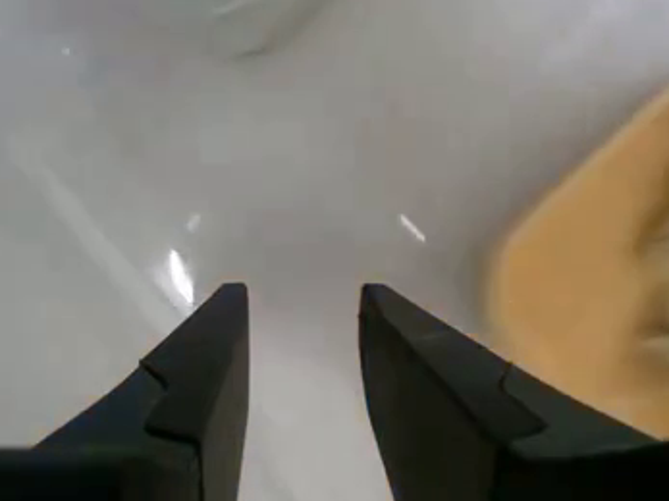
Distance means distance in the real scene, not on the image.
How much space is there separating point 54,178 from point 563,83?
0.209 metres

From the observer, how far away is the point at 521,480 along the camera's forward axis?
0.061 metres

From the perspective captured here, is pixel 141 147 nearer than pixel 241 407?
No

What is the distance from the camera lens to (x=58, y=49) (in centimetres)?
24.7

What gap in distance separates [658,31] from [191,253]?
0.669 ft

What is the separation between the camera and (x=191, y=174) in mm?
252

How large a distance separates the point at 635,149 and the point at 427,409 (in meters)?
0.207

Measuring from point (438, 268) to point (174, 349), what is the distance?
0.189m

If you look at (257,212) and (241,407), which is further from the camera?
(257,212)

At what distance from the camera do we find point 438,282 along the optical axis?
258mm

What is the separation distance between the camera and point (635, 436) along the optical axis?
0.219ft

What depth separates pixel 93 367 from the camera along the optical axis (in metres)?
0.254

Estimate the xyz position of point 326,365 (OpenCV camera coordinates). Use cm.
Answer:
(-0.4, 4.6, 25.8)

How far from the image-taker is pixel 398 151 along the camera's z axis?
0.255 m

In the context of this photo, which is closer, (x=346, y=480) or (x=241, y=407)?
(x=241, y=407)

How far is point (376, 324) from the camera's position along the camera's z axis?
3.79 inches

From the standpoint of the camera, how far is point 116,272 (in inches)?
9.95

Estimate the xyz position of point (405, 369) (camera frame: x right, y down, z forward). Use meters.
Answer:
(0.009, 0.016, 0.086)

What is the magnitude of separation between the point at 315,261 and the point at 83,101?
11.7 cm

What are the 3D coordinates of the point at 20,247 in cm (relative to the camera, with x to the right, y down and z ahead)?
(-13.2, -0.1, 25.0)
